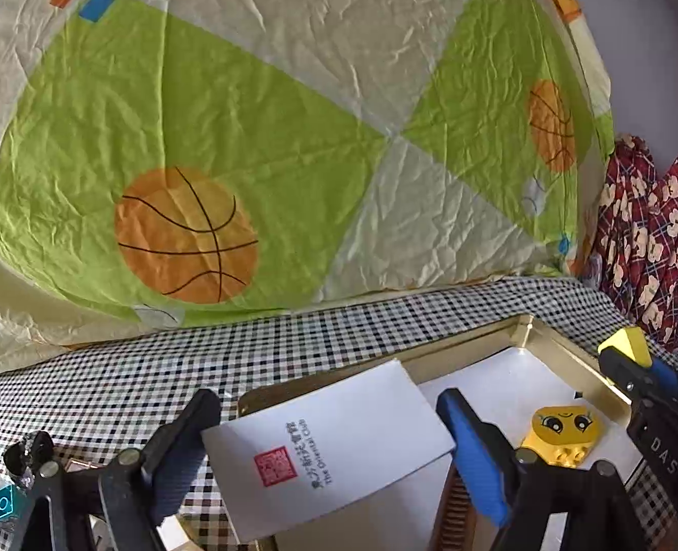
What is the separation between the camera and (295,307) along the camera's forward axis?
0.380m

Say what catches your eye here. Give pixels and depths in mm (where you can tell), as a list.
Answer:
- brown comb (453, 535): 118 mm
- yellow face brick (562, 437): 150 mm
- flat white box (360, 418): 93 mm
- teal label (3, 502)
- cream block (184, 545): 106 mm
- gold tray (529, 328): 276 mm

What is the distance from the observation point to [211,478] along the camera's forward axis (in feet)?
0.590

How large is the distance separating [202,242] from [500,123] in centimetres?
41.3

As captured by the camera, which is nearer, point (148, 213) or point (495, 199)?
point (148, 213)

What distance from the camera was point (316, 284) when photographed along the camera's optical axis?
0.365 meters

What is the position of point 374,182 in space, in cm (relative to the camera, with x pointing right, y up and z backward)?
(4.0, 10.5, -33.9)

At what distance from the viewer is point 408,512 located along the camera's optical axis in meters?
0.152

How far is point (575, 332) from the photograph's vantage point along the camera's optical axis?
0.322 meters

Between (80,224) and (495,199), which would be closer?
(80,224)

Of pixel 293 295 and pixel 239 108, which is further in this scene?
pixel 293 295

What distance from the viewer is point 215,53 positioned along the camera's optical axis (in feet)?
0.779

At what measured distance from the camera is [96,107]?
21.1cm

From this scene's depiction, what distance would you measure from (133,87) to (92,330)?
1.012 ft

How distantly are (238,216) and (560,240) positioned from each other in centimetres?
51.5

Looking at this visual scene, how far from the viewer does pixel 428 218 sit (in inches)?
14.73

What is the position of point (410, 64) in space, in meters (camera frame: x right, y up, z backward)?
(0.085, 0.251, -0.299)

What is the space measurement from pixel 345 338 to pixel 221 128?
0.261 m
